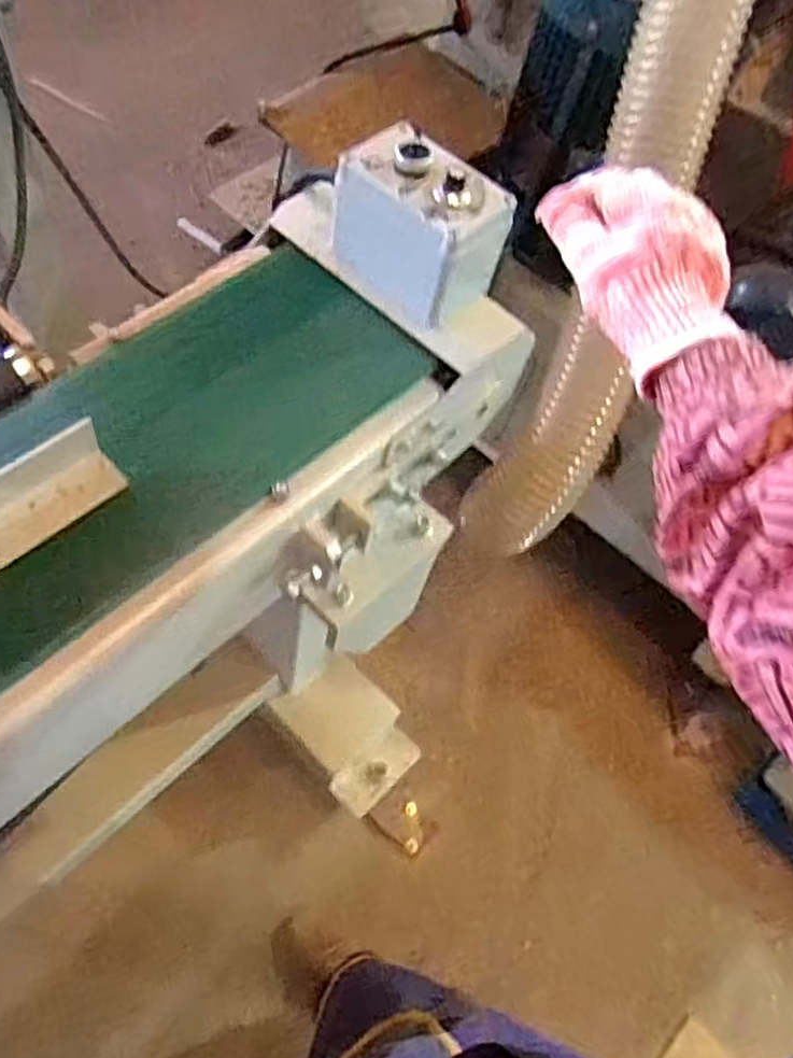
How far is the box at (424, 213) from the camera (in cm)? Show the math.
Edges: (335, 171), (494, 278)
Physical span: about 15.8 cm
Span in the image = sqrt((494 - 335)^2 + (278 - 171)^2) = 192 px
Focal length: about 740 px
Distance from the camera = focal length * physical span / span in the image = 740 * 15.8 / 192 = 60.9 cm
